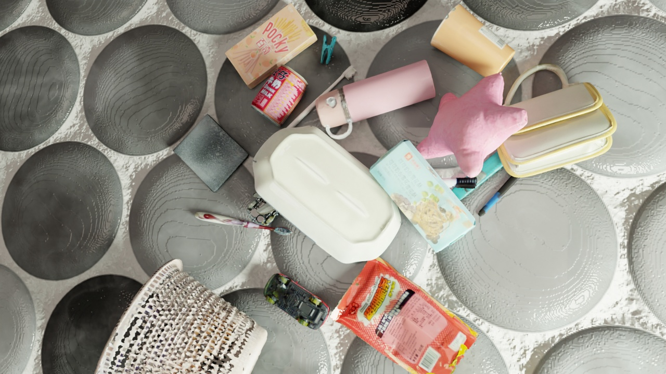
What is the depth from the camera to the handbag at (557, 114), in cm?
75.2
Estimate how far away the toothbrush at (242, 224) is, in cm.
85.0
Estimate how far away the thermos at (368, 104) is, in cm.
81.2
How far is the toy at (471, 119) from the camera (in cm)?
73.7
